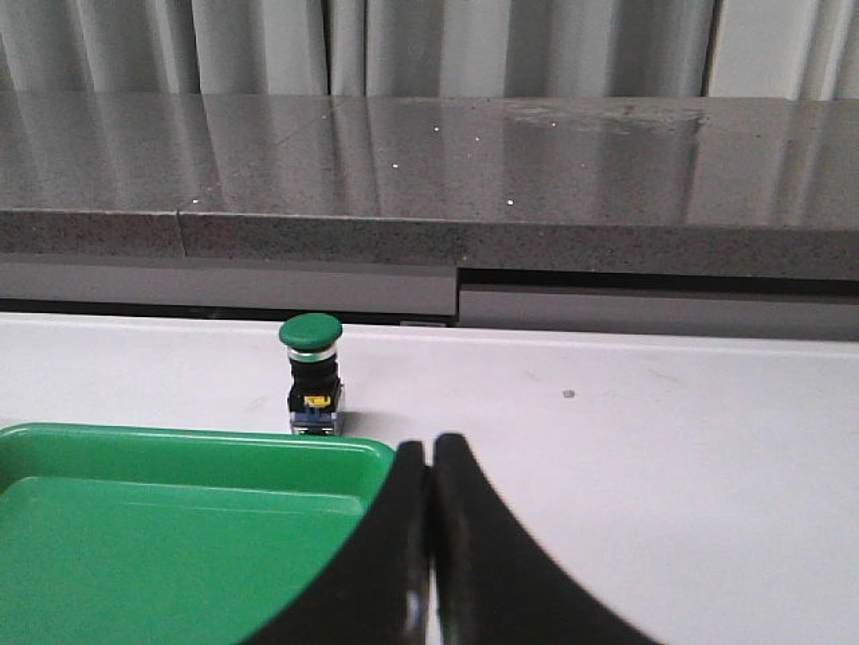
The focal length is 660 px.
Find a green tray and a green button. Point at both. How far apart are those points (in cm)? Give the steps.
Green tray: at (144, 536), depth: about 35.0 cm
Green button: at (309, 332), depth: about 39.5 cm
Difference in the image plane: about 13.1 cm
Depth difference = 39.5 - 35.0 = 4.5 cm
Distance = sqrt(difference in the image plane^2 + depth difference^2) = sqrt(13.1^2 + 4.5^2) = 13.9 cm
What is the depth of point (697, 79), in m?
1.03
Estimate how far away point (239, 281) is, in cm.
56.6
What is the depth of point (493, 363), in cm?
50.7
